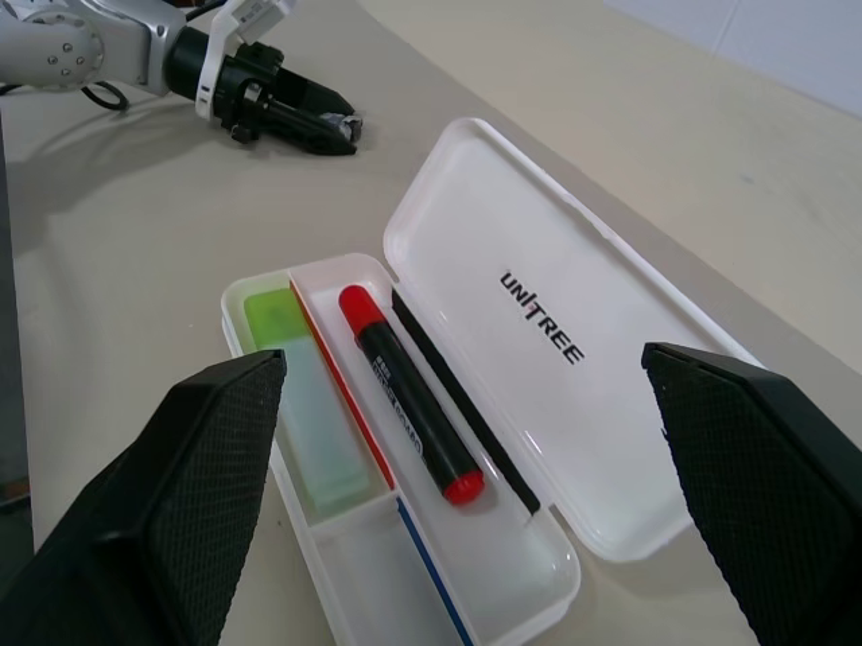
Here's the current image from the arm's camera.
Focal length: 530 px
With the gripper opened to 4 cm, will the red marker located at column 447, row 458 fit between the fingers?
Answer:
Yes.
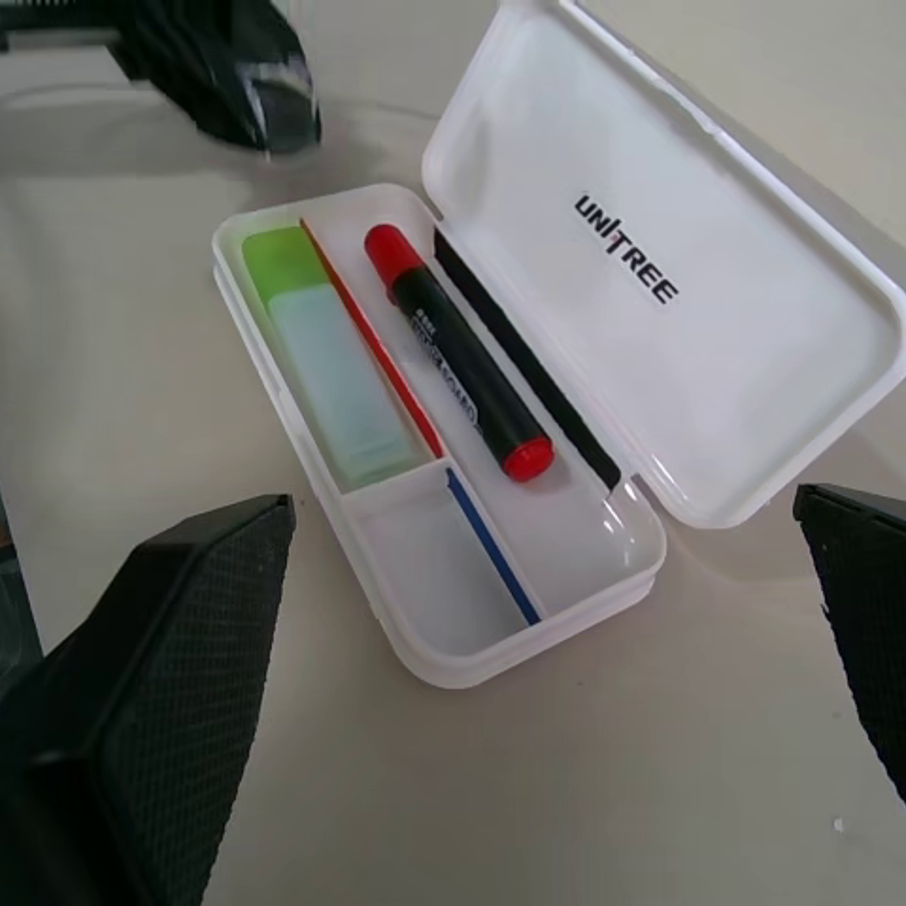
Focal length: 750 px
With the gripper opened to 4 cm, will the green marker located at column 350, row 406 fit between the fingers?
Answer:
Yes.
